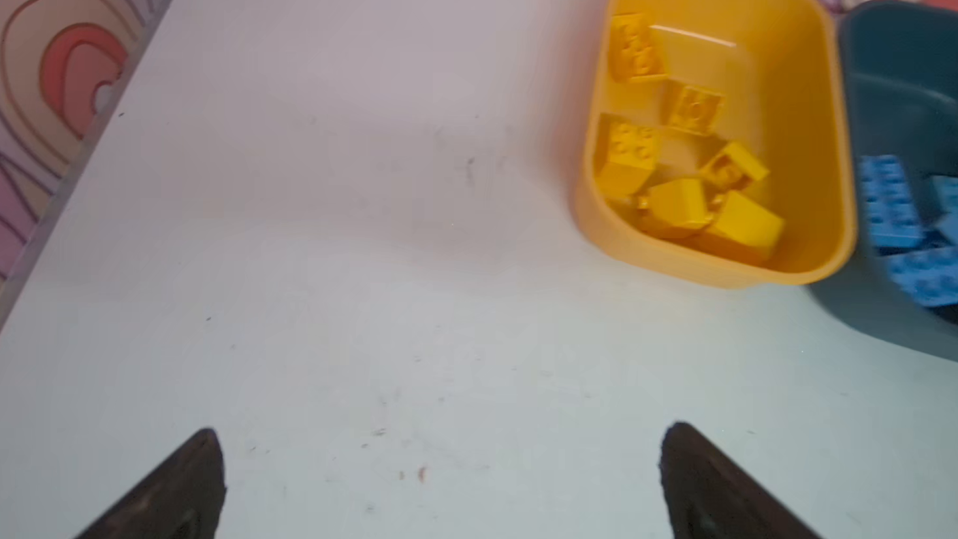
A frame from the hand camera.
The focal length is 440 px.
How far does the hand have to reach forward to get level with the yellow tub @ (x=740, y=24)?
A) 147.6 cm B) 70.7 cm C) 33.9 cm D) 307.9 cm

C

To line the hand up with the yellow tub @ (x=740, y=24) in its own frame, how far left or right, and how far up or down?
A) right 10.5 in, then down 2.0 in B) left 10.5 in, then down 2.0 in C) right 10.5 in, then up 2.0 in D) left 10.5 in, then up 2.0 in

C

